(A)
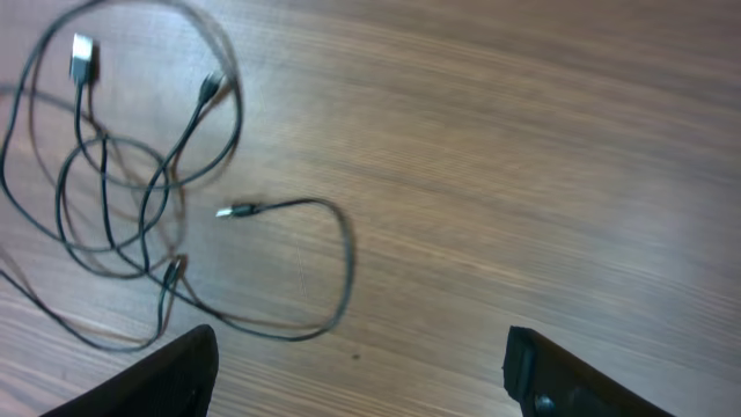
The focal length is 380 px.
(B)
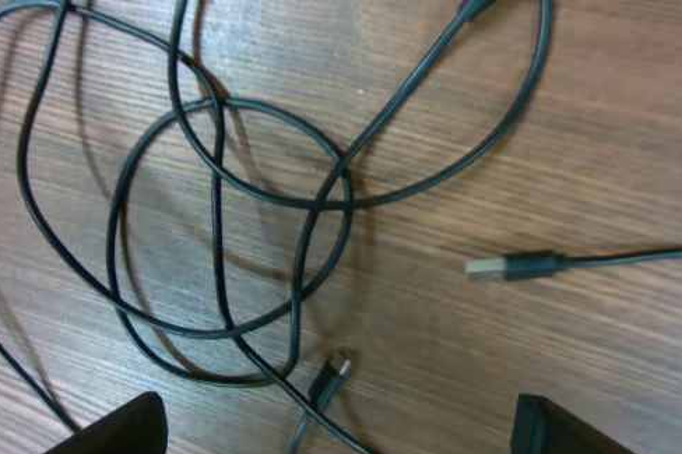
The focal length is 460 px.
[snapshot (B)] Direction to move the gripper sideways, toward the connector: right.
